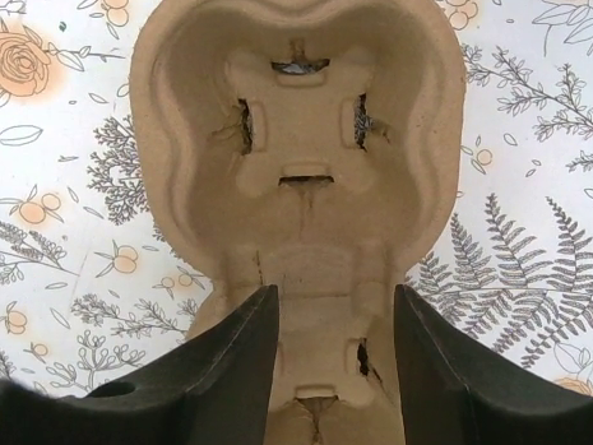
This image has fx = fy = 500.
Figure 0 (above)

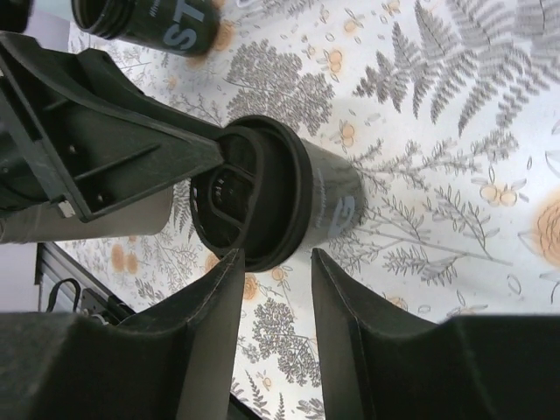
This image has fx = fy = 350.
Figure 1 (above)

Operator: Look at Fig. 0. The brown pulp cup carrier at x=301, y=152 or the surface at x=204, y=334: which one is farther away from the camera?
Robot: The brown pulp cup carrier at x=301, y=152.
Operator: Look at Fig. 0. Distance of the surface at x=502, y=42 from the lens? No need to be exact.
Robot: 0.21m.
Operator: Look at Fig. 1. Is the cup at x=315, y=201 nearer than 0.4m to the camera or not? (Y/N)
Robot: Y.
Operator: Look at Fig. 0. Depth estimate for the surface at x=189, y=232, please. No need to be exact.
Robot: 0.17m.
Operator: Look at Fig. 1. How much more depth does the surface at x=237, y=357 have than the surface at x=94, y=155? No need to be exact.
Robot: 0.15m.
